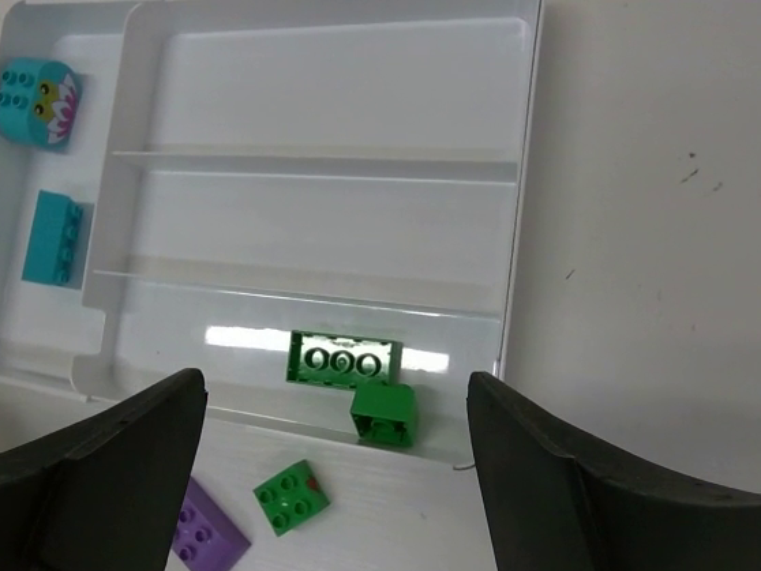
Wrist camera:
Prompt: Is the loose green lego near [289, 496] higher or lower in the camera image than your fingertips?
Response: lower

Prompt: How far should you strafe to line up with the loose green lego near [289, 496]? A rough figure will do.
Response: left: 3 centimetres

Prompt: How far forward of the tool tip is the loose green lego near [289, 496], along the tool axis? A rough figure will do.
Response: 4 centimetres

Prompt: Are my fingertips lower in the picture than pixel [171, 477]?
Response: no

